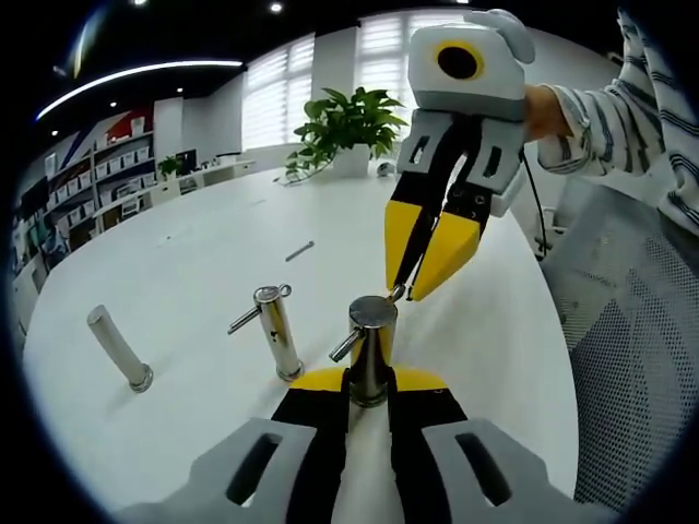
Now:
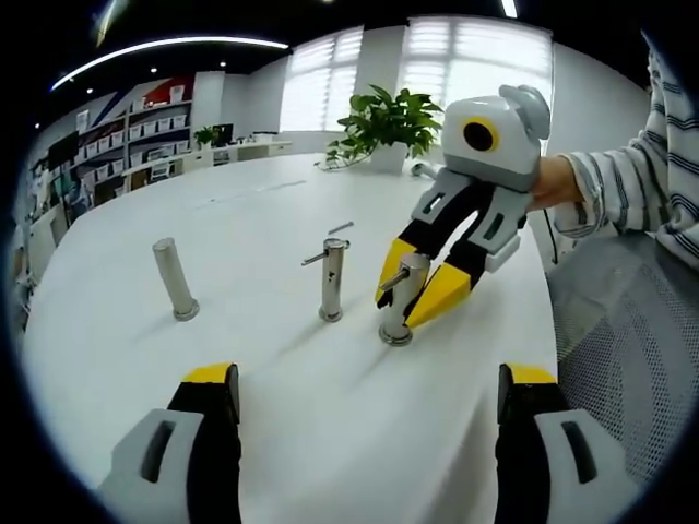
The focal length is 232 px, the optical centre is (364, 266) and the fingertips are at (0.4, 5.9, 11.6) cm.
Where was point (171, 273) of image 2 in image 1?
[113, 343]
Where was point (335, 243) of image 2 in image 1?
[268, 296]
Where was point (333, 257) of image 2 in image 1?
[269, 313]
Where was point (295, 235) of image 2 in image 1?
[254, 264]
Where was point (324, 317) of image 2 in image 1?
[284, 376]
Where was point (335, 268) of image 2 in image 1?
[275, 325]
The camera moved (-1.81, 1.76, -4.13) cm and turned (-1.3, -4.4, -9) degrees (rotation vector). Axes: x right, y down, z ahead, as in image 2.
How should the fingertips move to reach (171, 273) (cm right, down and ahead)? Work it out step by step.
In image 1: (113, 343)
Lens distortion: too large to triangulate
Estimated depth ≈ 12.6 cm
Right of the camera ≈ -14.1 cm
Down from the camera ≈ 0.5 cm
From the fingertips = (right, down, depth) - fingertips = (-14.1, 0.5, 12.6) - (0.4, 5.9, 11.6) = (-14.5, -5.4, 1.0) cm
If I closed now, would that point be between the fingertips? no
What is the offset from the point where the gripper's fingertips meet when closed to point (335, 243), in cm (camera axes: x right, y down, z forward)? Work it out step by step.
In image 1: (268, 296)
Lens distortion: too large to triangulate
Estimated depth ≈ 14.5 cm
Right of the camera = (x - centre x) * depth / focal length = (335 - 364) * 14.5 / 232 = -1.8 cm
Down from the camera = (y - centre y) * depth / focal length = (243 - 266) * 14.5 / 232 = -1.4 cm
From the fingertips = (right, down, depth) - fingertips = (-1.8, -1.4, 14.5) - (0.4, 5.9, 11.6) = (-2.2, -7.3, 2.9) cm
If I closed now, would that point be between the fingertips? no
